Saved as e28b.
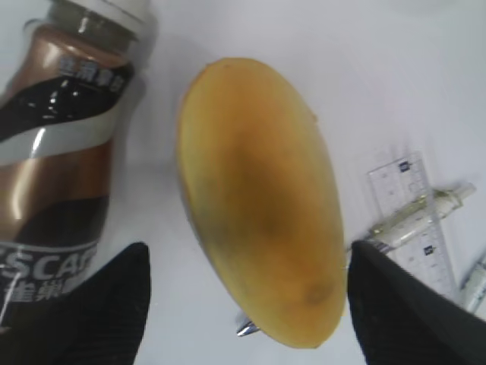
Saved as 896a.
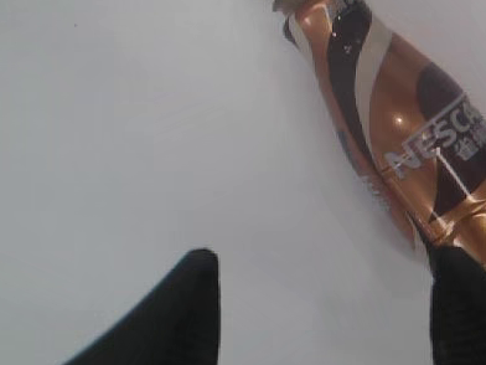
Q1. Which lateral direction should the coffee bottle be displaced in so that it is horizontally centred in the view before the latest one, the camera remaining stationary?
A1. right

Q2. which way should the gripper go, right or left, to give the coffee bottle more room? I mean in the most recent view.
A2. left

